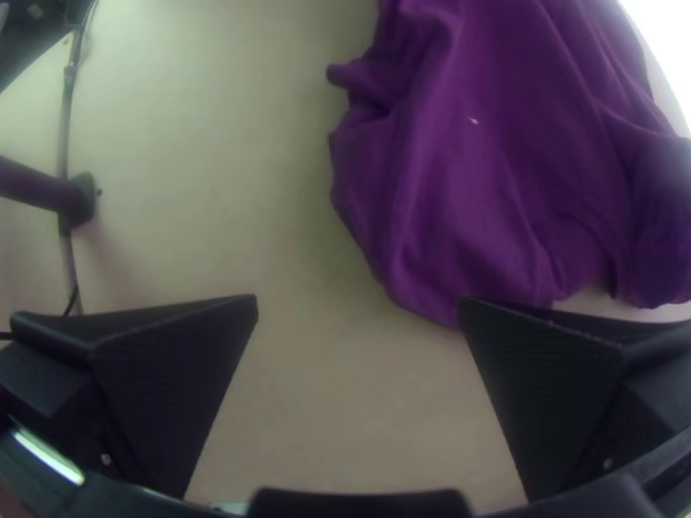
what depth is the point at (x=366, y=212) at
Round it. Tell me briefly. Answer: The camera is 19 cm from the point at (x=366, y=212).
Say the depth of the point at (x=341, y=173). Round it. Tell me briefly. Answer: 19 cm, roughly.
Does the point at (x=199, y=292) sit beyond the 13 cm mark from the camera? Answer yes or no. Answer: Yes.
Which is farther from the spot the photo was taken from, the point at (x=439, y=254) or the point at (x=306, y=46)? Tell me briefly. Answer: The point at (x=306, y=46) is more distant.
depth of the point at (x=464, y=63)
Round it. Tell me briefly. Answer: Looks like 18 cm.
